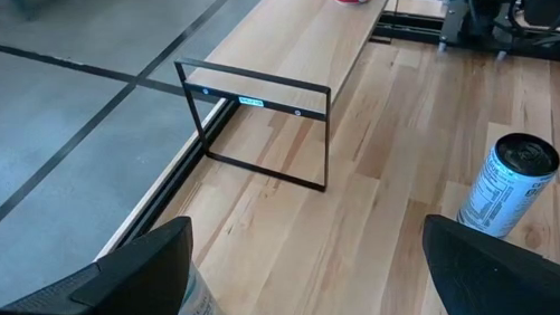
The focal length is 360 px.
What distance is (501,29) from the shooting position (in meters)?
0.686

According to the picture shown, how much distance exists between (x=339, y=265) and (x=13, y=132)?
2.169 meters

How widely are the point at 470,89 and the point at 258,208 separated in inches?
16.92

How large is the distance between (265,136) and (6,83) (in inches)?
96.18

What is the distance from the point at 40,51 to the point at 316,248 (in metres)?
2.793

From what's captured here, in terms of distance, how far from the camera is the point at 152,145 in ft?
5.939

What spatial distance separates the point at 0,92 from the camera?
2220 millimetres

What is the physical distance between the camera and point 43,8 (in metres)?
2.941

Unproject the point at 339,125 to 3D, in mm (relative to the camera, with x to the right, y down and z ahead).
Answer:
(98, -53, 606)

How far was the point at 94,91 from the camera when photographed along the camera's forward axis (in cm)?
215.2

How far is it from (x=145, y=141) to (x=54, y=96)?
789 millimetres

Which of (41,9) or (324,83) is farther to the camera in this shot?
(41,9)

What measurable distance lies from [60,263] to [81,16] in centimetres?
217.6

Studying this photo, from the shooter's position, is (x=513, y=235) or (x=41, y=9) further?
(x=41, y=9)

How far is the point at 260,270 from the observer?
44.6 centimetres

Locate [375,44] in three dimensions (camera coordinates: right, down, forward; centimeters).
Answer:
(19.5, -23.3, 75.5)

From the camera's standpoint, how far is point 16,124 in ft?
6.551

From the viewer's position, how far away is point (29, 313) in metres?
0.046

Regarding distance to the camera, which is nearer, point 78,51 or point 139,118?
point 139,118

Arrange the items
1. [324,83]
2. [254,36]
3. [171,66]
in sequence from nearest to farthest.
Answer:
[324,83] → [254,36] → [171,66]

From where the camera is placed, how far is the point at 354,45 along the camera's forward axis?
1.635 feet

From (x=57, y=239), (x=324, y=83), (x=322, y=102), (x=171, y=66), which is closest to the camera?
(x=322, y=102)

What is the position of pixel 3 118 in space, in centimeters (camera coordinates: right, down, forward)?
(-158.1, -22.0, 204.2)
